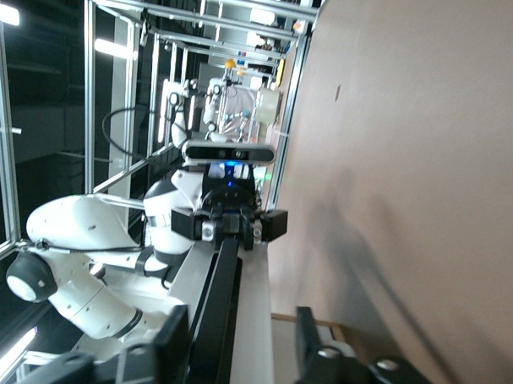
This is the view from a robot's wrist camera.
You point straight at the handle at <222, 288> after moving 15 millimeters to the left and 4 millimeters up.
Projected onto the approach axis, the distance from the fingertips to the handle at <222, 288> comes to 36 millimeters.
